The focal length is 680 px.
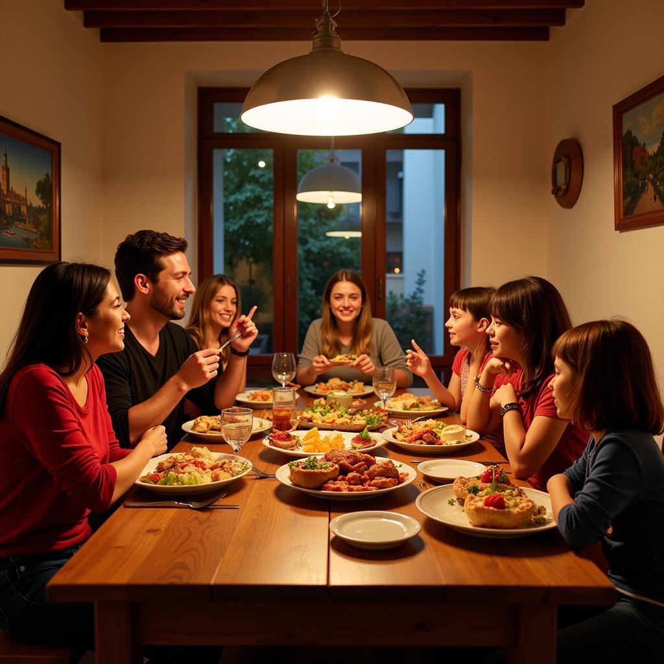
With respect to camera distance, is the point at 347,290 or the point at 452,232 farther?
the point at 452,232

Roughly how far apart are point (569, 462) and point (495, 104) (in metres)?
3.24

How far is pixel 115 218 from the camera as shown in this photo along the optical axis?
461cm

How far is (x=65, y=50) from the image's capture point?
3.95 meters

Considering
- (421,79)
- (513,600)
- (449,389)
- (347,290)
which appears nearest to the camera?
(513,600)

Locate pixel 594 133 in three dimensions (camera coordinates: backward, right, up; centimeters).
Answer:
(-374, 144, 109)

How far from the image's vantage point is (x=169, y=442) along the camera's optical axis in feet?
9.04

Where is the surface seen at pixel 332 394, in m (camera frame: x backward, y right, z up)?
(-2.89, 0.00, -0.27)

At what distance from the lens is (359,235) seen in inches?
197

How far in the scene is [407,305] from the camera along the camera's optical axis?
5035 mm

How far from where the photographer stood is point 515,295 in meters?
2.14

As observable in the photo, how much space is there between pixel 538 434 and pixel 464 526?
56 centimetres

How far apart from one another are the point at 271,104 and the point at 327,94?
36cm

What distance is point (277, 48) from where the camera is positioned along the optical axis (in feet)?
14.8

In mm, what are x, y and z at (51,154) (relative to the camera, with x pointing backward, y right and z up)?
(-3707, -1524, 967)

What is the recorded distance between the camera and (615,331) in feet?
4.95

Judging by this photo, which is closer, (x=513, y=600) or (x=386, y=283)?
(x=513, y=600)

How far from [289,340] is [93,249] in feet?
4.87

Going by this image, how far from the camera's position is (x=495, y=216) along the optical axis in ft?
15.1

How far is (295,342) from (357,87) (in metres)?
3.19

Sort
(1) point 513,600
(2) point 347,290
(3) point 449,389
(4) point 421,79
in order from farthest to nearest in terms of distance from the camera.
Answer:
(4) point 421,79 > (2) point 347,290 > (3) point 449,389 > (1) point 513,600

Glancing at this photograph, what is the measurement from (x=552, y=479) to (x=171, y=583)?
88 centimetres
